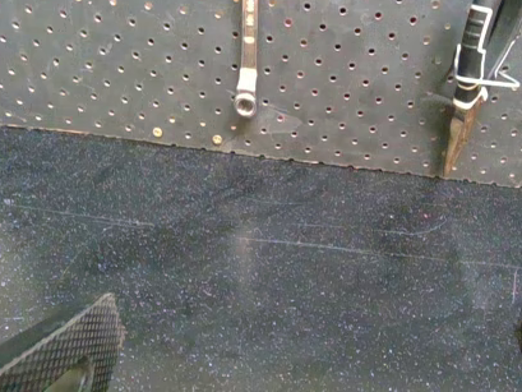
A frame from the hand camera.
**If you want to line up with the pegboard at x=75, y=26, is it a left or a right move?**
left

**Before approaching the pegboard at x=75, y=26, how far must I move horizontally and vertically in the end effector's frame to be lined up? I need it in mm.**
left by 193mm; up by 28mm

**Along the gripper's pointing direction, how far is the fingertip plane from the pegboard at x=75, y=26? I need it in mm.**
243mm

